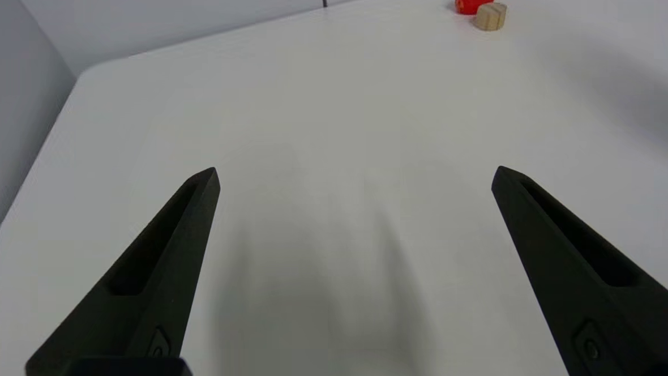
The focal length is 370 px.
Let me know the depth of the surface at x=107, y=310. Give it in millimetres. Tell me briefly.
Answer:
In camera coordinates, the surface at x=107, y=310 has a depth of 70mm.
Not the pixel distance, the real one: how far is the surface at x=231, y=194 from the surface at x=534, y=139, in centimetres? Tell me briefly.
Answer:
Taking depth into account, the surface at x=231, y=194 and the surface at x=534, y=139 are 26.1cm apart.
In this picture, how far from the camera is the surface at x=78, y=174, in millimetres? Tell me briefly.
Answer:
The range from the camera to the surface at x=78, y=174 is 368mm.
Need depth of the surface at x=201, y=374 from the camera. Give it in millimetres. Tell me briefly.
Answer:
The surface at x=201, y=374 has a depth from the camera of 214mm.
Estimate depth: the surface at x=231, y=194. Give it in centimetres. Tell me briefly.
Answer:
Seen from the camera, the surface at x=231, y=194 lies at a depth of 31.5cm.
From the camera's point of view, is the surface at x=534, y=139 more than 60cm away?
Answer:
No
